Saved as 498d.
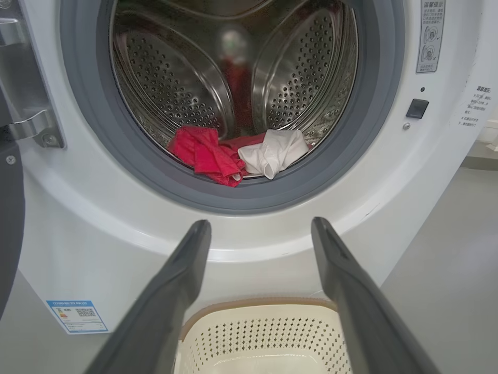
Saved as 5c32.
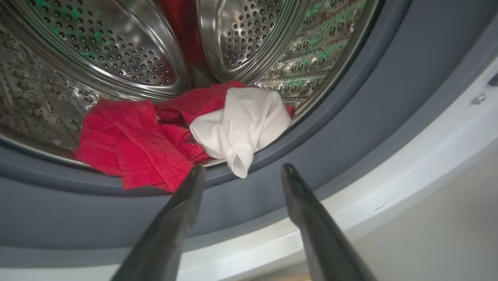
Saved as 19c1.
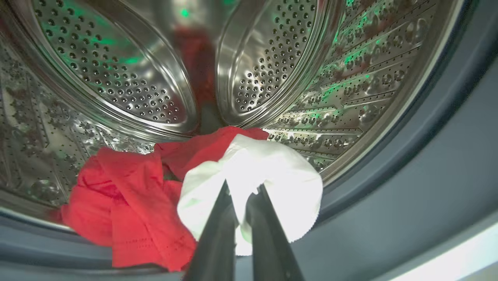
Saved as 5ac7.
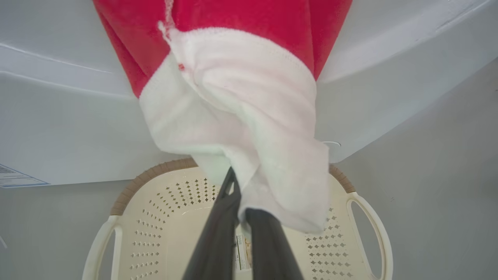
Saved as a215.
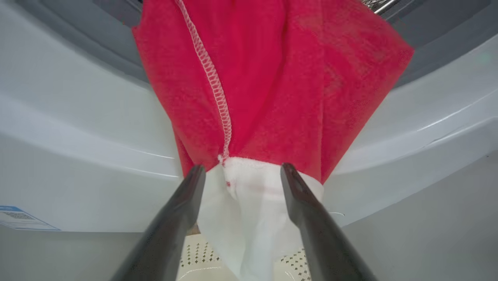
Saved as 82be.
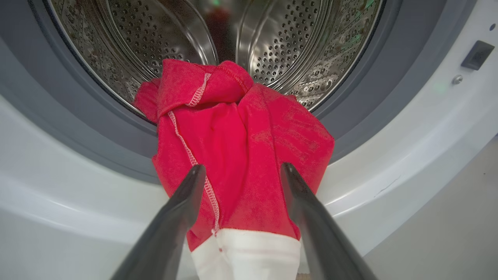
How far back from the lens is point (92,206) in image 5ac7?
32.4 cm.
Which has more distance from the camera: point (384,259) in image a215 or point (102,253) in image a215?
Point (384,259) in image a215.
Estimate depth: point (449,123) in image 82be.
16.8 cm.
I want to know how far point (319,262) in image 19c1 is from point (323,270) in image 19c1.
0.6 cm.
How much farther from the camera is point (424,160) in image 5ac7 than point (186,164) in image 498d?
11.6 cm.
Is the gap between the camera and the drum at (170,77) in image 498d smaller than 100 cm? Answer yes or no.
Yes.
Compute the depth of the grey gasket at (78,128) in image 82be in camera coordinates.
16.1 cm.
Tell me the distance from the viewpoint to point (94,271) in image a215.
29.9 cm.
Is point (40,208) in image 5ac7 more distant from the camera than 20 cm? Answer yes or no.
Yes.
